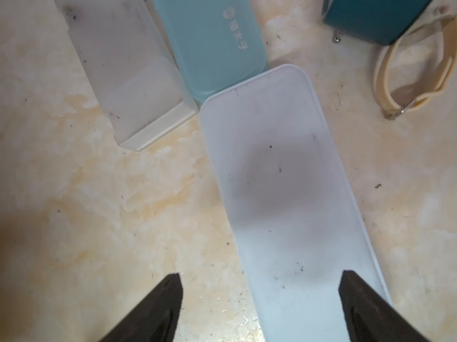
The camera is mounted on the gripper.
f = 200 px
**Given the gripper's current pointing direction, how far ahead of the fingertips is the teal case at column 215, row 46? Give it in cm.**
Approx. 13.8 cm.

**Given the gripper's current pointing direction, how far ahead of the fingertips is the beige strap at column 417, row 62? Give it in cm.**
Approx. 11.7 cm.

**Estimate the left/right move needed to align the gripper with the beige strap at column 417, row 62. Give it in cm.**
Right 12.3 cm.

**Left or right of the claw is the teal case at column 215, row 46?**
Left.

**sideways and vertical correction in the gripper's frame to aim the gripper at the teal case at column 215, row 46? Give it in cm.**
Left 3.9 cm, up 10.4 cm.

